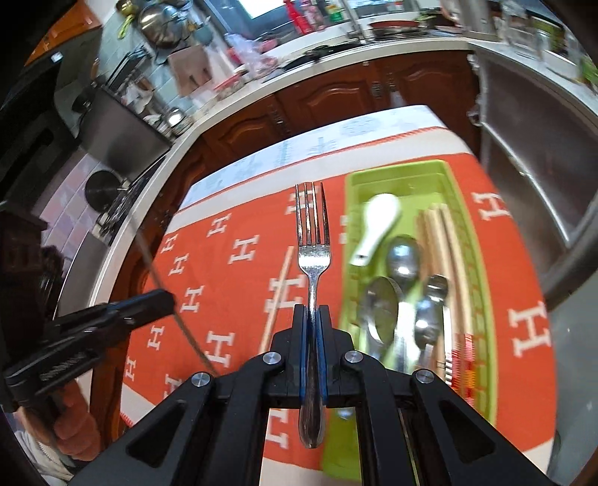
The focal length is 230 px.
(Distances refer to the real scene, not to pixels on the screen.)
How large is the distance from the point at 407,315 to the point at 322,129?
1.435ft

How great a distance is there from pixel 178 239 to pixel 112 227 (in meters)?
0.342

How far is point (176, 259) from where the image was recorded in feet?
1.376

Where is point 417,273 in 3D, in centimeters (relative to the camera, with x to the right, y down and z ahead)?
(10.2, 1.6, 19.8)

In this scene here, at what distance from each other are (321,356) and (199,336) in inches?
10.62

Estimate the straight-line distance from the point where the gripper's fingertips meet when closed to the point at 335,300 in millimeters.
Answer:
109

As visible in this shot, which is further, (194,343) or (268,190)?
(268,190)

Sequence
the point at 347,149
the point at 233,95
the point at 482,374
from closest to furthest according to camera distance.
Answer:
the point at 482,374 → the point at 347,149 → the point at 233,95

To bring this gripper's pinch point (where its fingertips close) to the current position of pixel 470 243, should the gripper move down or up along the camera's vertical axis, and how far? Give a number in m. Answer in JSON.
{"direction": "up", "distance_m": 0.048}

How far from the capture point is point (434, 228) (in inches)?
8.63

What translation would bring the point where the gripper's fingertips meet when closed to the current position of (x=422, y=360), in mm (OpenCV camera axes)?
(93, 49, 30)

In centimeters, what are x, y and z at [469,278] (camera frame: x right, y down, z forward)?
(14.3, 2.0, 16.7)

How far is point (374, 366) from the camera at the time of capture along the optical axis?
7.3 centimetres

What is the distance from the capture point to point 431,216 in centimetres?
22.8

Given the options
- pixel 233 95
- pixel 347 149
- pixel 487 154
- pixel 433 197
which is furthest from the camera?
pixel 233 95

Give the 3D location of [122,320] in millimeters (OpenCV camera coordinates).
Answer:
(-118, 40, 105)

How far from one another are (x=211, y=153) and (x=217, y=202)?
0.536 metres

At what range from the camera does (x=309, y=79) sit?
1.954 feet

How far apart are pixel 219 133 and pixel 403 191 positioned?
0.816 metres

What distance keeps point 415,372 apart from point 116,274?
0.623 meters

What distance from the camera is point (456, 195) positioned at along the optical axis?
0.185 meters

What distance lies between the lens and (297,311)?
11.1 cm

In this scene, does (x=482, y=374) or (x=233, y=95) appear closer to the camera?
(x=482, y=374)

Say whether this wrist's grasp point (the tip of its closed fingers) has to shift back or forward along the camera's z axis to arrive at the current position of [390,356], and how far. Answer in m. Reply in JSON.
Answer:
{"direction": "forward", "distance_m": 0.048}

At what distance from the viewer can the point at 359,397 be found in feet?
0.218

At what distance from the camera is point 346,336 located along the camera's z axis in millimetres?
95

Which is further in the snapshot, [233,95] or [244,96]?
[233,95]
